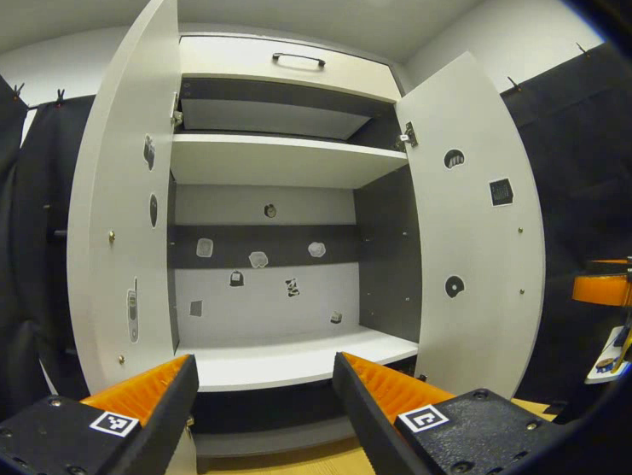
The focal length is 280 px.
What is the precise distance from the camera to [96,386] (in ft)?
0.324

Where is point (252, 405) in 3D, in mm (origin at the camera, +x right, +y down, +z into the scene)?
(-134, 480, 551)

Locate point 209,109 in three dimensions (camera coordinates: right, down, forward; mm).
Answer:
(-237, -340, 537)

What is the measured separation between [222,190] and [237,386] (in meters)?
0.530

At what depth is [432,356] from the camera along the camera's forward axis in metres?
0.476

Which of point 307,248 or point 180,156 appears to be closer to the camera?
point 180,156

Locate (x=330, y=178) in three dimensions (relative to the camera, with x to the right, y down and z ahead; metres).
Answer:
(0.039, -0.164, 0.668)

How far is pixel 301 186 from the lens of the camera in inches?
29.54

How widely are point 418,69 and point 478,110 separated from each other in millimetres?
1909

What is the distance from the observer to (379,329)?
70.6 cm

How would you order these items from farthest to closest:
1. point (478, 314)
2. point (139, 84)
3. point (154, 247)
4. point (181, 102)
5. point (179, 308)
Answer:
point (179, 308), point (181, 102), point (478, 314), point (154, 247), point (139, 84)

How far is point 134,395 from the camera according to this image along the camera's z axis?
79mm

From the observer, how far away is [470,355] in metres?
0.382

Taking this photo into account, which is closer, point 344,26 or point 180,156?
point 180,156

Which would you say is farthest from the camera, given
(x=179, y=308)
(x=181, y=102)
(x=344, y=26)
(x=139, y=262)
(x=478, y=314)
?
(x=344, y=26)

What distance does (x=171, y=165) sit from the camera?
1.541ft

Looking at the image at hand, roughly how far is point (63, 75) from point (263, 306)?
1920 millimetres

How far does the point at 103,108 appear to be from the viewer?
0.116 metres

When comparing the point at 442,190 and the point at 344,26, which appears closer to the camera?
the point at 442,190

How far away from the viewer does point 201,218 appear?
0.654m

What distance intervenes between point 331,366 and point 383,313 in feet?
0.846

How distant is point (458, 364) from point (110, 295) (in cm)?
53.1

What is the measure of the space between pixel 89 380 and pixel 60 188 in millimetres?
923
